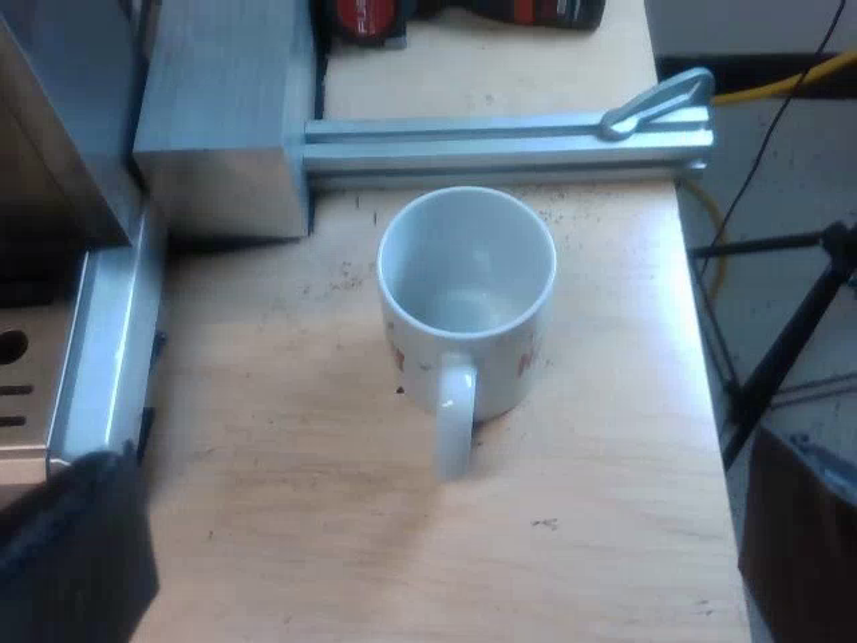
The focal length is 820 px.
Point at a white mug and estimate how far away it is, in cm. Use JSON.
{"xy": [465, 255], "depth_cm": 42.6}
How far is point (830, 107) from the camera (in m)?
1.559
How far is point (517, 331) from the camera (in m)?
0.358
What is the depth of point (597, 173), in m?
0.501
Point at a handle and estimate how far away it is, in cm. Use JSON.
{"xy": [457, 385], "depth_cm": 35.2}
